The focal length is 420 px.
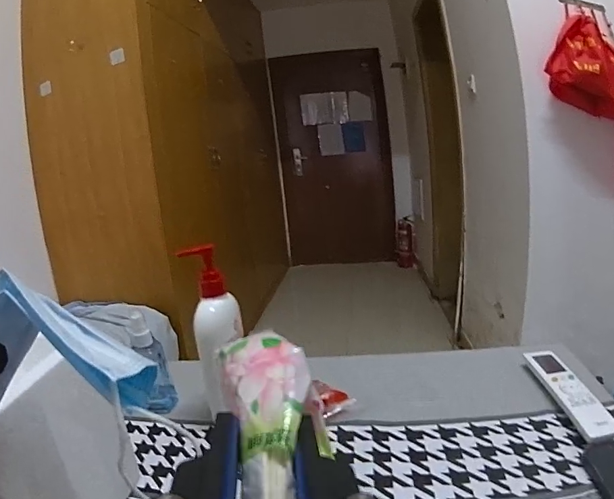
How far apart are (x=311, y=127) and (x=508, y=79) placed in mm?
2706

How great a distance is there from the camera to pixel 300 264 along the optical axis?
4.07m

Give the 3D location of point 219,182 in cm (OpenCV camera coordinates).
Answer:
(-45.6, -36.0, 215.0)

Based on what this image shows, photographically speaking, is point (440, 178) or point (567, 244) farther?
point (440, 178)

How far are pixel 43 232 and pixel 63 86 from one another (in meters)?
0.63

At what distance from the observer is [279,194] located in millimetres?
3831

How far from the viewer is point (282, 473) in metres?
0.09

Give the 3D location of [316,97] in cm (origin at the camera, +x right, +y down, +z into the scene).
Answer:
(11.3, -143.9, 372.1)

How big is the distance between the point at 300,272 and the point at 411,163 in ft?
4.66

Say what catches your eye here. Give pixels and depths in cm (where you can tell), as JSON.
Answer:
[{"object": "remote", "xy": [573, 393], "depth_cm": 37.9}, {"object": "houndstooth cloth", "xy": [465, 454], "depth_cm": 34.3}, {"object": "masks", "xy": [60, 346]}, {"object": "foam box", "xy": [46, 454], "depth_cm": 21.9}]

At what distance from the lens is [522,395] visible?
0.42 meters

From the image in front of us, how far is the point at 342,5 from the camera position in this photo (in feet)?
11.48

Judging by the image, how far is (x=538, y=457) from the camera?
319mm

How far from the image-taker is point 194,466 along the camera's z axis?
8.1 centimetres

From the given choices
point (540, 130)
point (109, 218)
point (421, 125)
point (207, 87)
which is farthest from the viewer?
point (421, 125)

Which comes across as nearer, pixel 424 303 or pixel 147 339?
pixel 147 339

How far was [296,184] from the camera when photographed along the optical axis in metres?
3.91

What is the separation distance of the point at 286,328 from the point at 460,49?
6.233 feet
